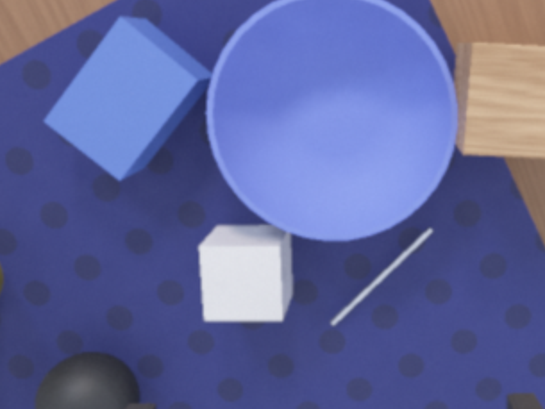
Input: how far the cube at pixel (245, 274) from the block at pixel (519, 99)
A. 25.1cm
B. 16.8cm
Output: B
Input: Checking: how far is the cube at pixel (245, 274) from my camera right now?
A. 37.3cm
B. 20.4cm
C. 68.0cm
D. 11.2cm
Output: A
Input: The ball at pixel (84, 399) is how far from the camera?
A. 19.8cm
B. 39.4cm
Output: B
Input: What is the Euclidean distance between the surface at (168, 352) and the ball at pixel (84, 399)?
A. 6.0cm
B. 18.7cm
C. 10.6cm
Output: A
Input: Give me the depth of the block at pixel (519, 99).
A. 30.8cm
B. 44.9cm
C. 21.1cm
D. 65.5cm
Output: A
